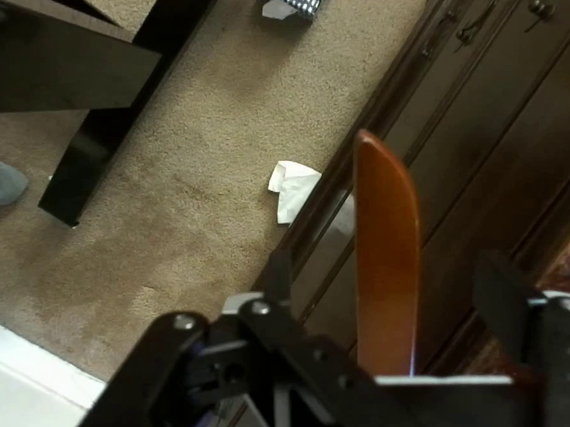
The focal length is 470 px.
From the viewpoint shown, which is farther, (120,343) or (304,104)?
(120,343)

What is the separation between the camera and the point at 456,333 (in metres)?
0.200

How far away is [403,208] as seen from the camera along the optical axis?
0.153m

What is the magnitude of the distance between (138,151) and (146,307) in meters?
0.355

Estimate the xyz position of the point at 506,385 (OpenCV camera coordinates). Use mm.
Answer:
(45, 35, 94)

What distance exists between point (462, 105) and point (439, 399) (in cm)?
37.4

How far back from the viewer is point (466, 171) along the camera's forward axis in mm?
317

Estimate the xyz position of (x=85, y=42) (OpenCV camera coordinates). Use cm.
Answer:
(-21.6, -18.6, 52.2)

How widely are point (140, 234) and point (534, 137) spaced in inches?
36.27

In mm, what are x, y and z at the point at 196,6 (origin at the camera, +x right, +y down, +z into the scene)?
(-144, -341, 781)

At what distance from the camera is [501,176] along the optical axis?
0.850 ft

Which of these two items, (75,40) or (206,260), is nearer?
(75,40)

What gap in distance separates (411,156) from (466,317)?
312mm

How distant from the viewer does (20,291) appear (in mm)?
1088

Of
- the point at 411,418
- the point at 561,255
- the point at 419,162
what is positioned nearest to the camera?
the point at 411,418

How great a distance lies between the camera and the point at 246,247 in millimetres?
1044

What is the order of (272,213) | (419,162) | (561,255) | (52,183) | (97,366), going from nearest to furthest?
(561,255), (419,162), (52,183), (272,213), (97,366)

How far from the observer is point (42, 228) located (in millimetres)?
1050

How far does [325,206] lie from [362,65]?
0.308 m

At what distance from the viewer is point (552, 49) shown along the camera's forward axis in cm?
29.4

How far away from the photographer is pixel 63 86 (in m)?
0.538

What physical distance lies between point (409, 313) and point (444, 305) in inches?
3.16

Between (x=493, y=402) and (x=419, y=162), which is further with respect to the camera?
(x=419, y=162)
